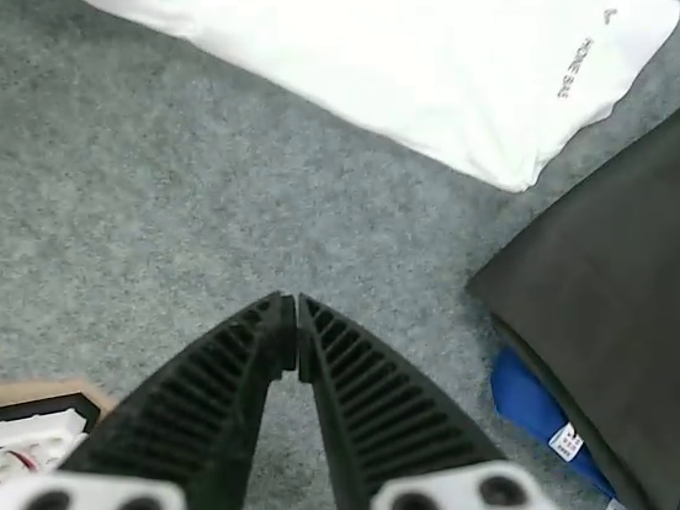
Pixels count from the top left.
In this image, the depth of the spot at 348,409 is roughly 9.6 centimetres.
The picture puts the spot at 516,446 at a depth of 29.3 centimetres.
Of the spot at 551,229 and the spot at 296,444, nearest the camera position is the spot at 551,229.
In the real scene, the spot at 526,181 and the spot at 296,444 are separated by 16.4 centimetres, point to point.
